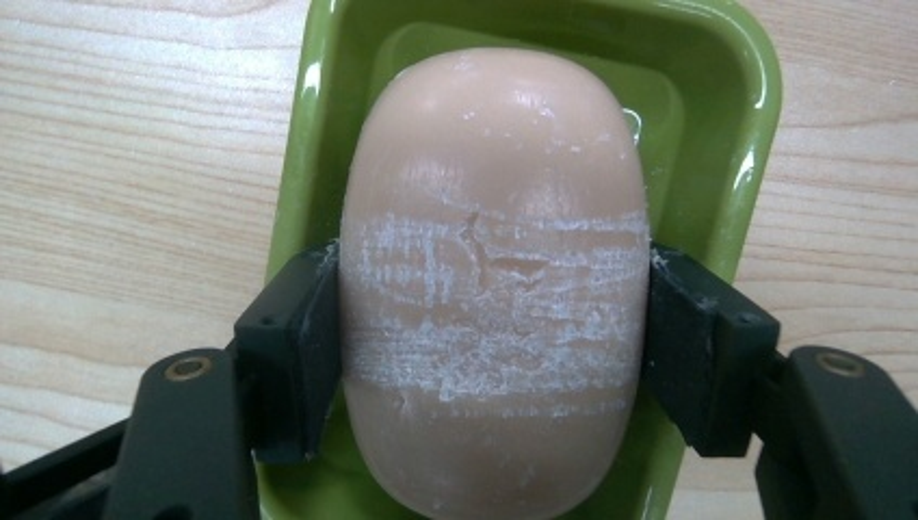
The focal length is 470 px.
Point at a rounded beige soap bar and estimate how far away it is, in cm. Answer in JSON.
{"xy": [494, 243], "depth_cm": 7.1}
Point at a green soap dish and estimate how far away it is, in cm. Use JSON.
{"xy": [680, 53], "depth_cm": 9.9}
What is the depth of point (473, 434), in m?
0.076
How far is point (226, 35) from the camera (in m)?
0.122
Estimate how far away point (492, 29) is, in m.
0.109
